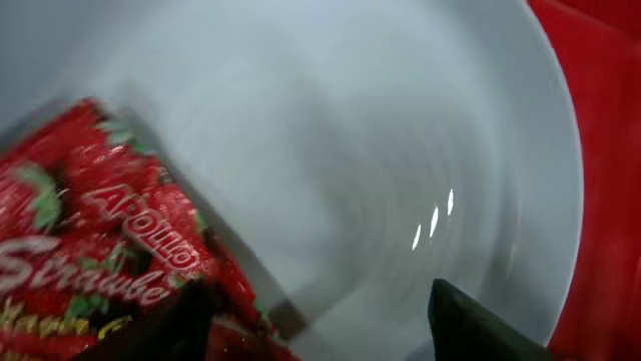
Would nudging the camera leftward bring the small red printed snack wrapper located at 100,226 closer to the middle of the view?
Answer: yes
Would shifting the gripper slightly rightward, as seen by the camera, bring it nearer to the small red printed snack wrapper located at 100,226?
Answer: no
